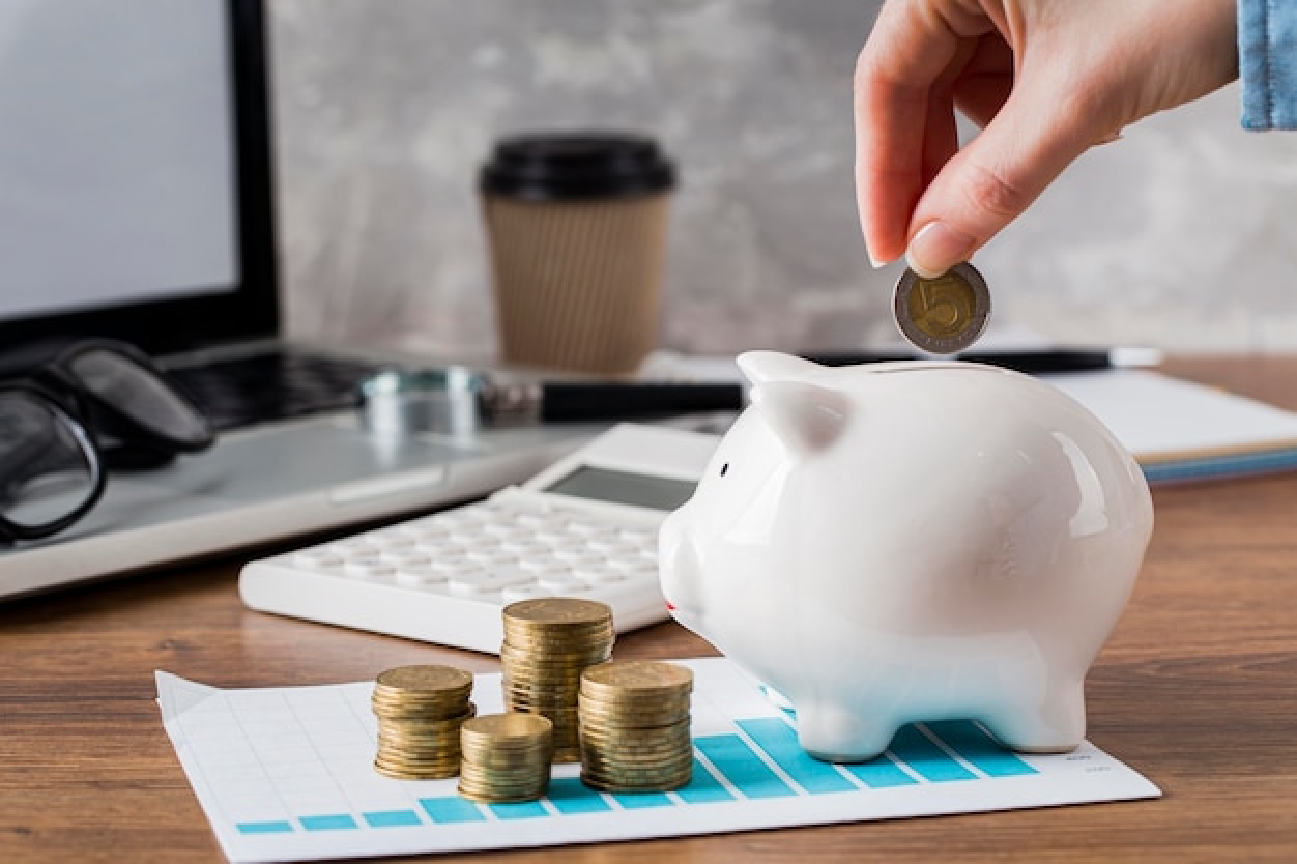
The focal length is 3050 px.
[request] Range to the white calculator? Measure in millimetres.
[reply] Somewhere near 918 mm.
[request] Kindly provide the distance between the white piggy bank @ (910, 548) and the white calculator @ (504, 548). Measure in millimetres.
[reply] roughly 193 mm
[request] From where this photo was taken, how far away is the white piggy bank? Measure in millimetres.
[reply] I'd say 758 mm.
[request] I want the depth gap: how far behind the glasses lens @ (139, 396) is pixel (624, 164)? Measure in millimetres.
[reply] 258 mm farther.
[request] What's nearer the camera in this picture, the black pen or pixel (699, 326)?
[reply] the black pen
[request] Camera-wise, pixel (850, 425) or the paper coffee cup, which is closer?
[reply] It looks like pixel (850, 425) is nearer.
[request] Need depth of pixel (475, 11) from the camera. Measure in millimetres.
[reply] 1361 mm.
